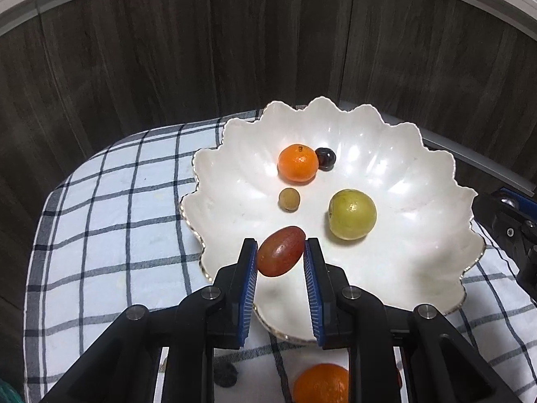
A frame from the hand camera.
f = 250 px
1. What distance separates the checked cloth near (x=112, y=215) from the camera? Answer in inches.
Estimated at 9.8 inches.
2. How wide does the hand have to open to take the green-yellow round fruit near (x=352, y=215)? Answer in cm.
Something like 4.6 centimeters.
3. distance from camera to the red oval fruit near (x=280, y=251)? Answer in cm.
It's about 11.1 centimeters away.
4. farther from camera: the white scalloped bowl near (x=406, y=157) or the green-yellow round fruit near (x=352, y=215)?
The white scalloped bowl sits farther back.
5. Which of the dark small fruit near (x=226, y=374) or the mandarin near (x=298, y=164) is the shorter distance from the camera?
The dark small fruit.
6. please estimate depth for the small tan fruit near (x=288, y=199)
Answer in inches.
I'd say 10.0 inches.
